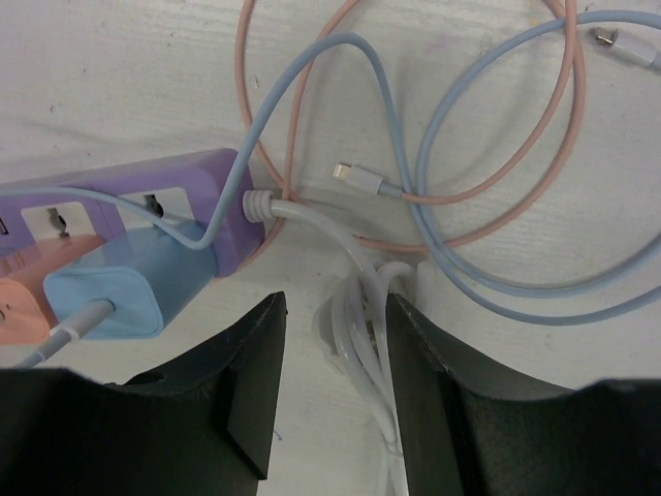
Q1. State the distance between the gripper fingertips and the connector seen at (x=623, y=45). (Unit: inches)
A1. 5.2 in

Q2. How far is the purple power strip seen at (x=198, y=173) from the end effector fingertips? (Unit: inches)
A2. 2.8 in

